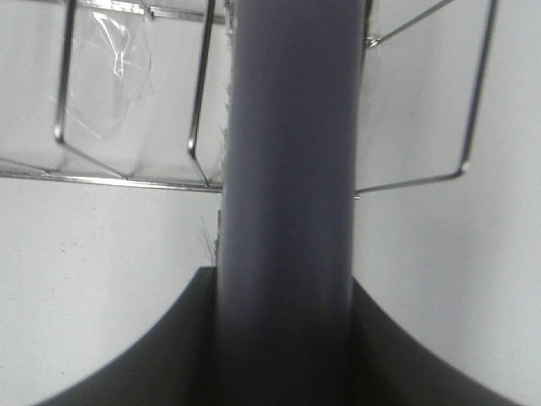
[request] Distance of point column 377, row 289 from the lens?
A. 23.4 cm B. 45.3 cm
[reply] A
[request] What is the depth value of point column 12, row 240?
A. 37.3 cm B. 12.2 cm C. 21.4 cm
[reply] C
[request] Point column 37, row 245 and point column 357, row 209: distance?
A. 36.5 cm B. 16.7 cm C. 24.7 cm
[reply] B
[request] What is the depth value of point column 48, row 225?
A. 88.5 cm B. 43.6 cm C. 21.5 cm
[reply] C
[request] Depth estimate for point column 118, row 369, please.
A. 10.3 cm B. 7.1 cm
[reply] B
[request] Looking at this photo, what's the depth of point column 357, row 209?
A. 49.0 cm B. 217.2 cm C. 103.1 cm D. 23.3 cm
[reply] D
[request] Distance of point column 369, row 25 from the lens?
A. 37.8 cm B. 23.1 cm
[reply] B
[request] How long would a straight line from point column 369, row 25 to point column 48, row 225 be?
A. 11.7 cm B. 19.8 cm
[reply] B
